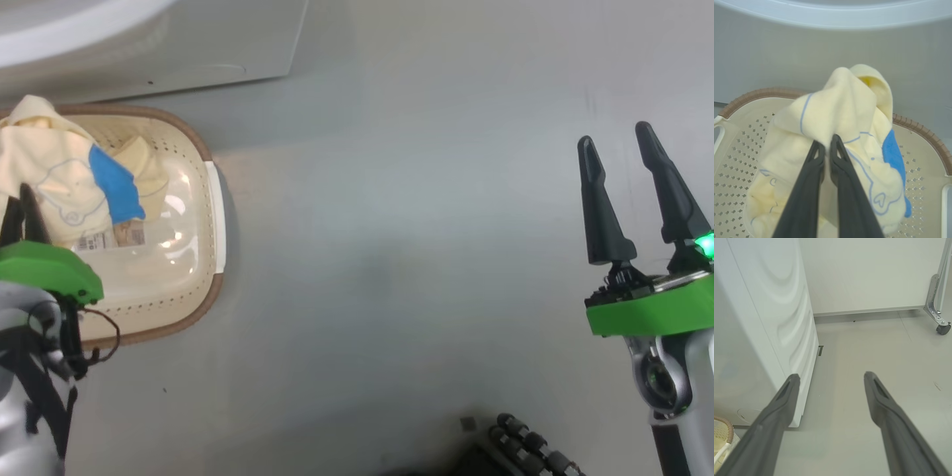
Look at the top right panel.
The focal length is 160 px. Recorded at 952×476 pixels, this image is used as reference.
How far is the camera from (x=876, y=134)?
0.449 ft

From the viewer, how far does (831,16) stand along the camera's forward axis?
14.0cm

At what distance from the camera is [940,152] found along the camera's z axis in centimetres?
18.5

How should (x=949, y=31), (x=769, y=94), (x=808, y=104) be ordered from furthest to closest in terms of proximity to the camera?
(x=769, y=94)
(x=949, y=31)
(x=808, y=104)

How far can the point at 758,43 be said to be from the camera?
0.524 feet

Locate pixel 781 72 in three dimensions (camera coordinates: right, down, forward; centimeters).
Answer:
(-6.4, -5.8, 19.7)

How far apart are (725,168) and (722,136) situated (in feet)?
0.170

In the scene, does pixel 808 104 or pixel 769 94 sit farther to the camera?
pixel 769 94

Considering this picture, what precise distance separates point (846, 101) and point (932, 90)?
0.445 ft

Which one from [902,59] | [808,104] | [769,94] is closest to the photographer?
[808,104]

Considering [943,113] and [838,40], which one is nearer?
[838,40]

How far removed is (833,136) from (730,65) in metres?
0.184

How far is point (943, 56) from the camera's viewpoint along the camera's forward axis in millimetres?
144

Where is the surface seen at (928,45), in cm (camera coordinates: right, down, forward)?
(8.0, -6.2, 13.6)

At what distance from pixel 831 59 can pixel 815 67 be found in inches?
0.96

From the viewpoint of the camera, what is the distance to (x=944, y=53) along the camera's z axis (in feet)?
0.464

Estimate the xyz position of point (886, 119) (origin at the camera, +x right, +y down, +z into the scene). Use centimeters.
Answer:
(4.6, 0.1, 14.2)

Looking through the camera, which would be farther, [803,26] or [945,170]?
[945,170]

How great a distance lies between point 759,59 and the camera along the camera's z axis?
0.593 feet

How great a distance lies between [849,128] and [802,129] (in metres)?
0.031

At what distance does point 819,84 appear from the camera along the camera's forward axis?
0.694 ft

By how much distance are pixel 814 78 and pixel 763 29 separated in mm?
76

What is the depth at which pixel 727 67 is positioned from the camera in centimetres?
20.3
